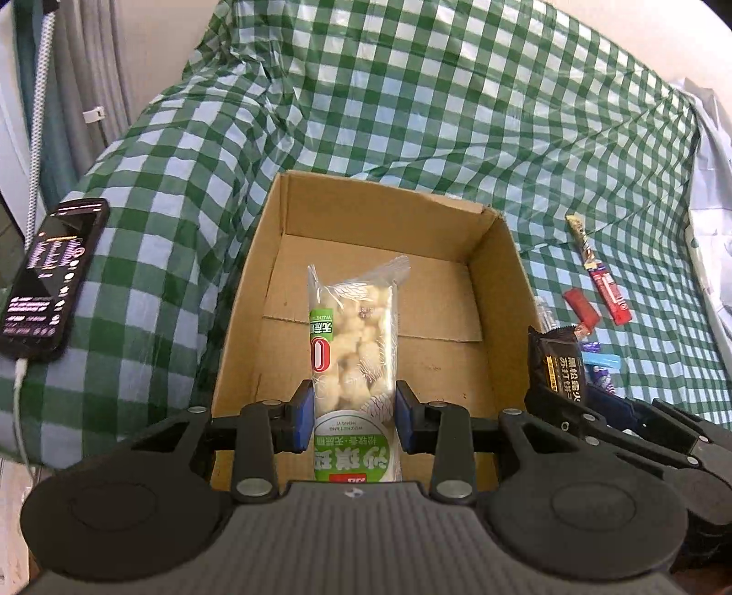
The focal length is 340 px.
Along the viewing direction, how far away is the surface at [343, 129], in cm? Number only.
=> 56.3
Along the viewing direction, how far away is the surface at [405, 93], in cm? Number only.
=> 52.6
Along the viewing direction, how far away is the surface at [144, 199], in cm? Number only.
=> 26.9
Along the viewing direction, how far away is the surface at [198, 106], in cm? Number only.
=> 37.1
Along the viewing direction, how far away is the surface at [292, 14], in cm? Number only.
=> 41.9
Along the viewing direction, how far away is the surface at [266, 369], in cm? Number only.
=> 33.0
